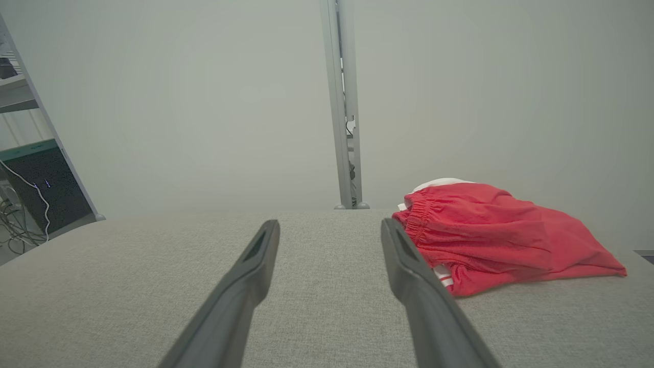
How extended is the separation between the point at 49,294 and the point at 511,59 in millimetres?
951

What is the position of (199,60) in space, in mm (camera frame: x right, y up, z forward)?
(-343, 392, 666)

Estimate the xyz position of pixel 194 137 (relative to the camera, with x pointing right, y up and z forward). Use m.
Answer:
(-0.403, 0.207, 0.763)

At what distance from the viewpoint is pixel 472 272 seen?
0.255 meters

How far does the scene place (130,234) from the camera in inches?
19.63

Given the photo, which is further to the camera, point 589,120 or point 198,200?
point 198,200

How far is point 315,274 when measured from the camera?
30.0 cm

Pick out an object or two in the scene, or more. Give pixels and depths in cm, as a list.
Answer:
- dark box (58, 174): 123.5 cm

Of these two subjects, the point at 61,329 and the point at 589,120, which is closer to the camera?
the point at 61,329

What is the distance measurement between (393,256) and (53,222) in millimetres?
1813

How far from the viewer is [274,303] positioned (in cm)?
26.6

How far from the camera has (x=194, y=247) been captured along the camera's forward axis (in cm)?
40.3

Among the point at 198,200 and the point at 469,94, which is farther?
the point at 198,200

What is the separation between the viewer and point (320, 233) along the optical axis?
0.388 meters

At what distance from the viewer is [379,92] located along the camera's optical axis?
2.093ft

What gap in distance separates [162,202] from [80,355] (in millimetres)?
742

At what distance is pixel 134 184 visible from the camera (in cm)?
86.8

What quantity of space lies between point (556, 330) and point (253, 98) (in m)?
0.743
